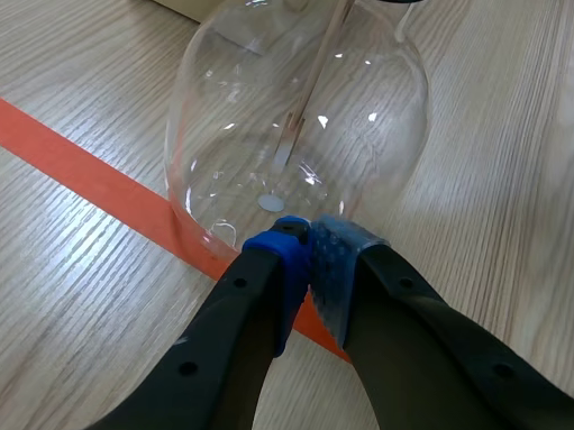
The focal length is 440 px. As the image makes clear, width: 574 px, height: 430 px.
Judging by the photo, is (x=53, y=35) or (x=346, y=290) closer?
(x=346, y=290)

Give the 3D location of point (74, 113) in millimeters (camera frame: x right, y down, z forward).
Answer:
(-101, -48, 206)

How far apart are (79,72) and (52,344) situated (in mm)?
138

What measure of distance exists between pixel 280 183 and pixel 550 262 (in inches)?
5.77

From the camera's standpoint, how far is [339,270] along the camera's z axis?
0.358ft

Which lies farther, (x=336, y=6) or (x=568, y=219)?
(x=568, y=219)

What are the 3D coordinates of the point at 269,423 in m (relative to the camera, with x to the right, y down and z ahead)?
(-0.006, 0.075, 0.157)

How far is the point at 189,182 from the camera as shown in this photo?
193 millimetres

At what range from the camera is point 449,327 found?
77 mm

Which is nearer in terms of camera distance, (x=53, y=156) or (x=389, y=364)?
(x=389, y=364)

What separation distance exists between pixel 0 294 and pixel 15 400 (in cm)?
3.9

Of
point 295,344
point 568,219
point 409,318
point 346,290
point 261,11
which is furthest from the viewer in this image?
point 568,219

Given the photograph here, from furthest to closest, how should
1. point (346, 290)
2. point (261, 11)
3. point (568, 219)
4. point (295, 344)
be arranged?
1. point (568, 219)
2. point (295, 344)
3. point (261, 11)
4. point (346, 290)

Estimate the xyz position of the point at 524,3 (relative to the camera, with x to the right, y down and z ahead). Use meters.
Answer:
(0.200, -0.178, 0.375)

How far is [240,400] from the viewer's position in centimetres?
7.7

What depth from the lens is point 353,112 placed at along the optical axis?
14.1 centimetres

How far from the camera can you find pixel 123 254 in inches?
6.95

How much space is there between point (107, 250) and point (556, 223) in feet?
0.76

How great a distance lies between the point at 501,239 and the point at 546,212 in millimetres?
41

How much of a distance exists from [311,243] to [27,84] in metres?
0.17

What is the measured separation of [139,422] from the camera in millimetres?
57

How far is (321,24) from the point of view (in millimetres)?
118

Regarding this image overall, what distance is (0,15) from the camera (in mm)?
227
